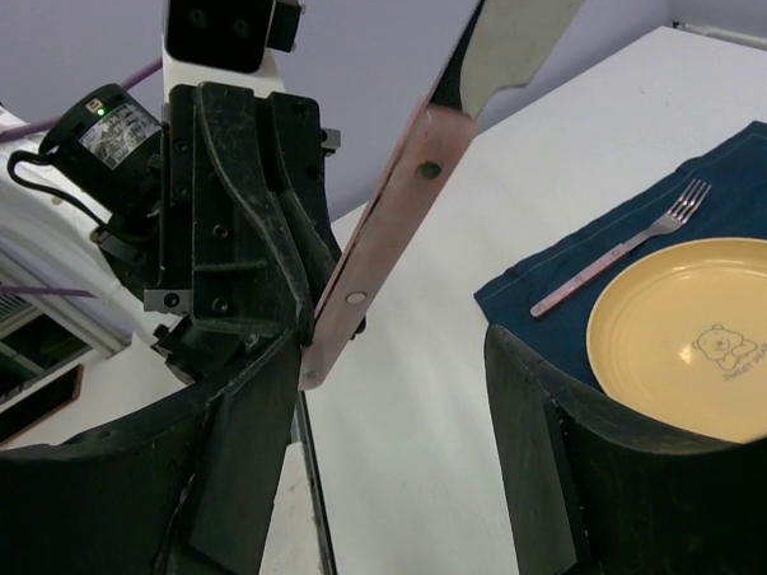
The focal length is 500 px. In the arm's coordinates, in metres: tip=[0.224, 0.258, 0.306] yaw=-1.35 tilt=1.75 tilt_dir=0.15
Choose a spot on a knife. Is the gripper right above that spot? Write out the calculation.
Knife: pixel (529, 3)
Where the gripper would land: (391, 338)
Error right in the picture: about 0.059 m
Error up in the picture: about -0.009 m (measured parallel to the ground, though from here the point appears above the landing spot)
Picture right, in the arm's axes = (cos(yaw), sin(yaw)) = (cos(-1.35), sin(-1.35)) = (0.219, -0.976)
Picture up, in the arm's axes = (-sin(yaw), cos(yaw)) = (0.976, 0.219)
Move = error right * picture right + error up * picture up = 0.059 * (0.219, -0.976) + (-0.009) * (0.976, 0.219) = (0.004, -0.060) m
Target = tip + move = (0.224, 0.258) + (0.004, -0.060) = (0.228, 0.198) m
Length of the move = sqrt(0.004^2 + (-0.060)^2) = 0.060 m
Lined up (within 0.02 m)? 0.060 >= 0.02, so no
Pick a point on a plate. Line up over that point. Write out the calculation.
Plate: pixel (702, 330)
Where the gripper would land: (391, 338)
Error right in the picture: about 0.151 m
Error up in the picture: about 0.180 m
Picture right, in the arm's axes = (cos(yaw), sin(yaw)) = (cos(-1.35), sin(-1.35)) = (0.219, -0.976)
Picture up, in the arm's axes = (-sin(yaw), cos(yaw)) = (0.976, 0.219)
Move = error right * picture right + error up * picture up = 0.151 * (0.219, -0.976) + 0.180 * (0.976, 0.219) = (0.209, -0.108) m
Target = tip + move = (0.224, 0.258) + (0.209, -0.108) = (0.433, 0.150) m
Length of the move = sqrt(0.209^2 + (-0.108)^2) = 0.235 m
Lined up before moving (within 0.02 m)? 0.235 >= 0.02, so no
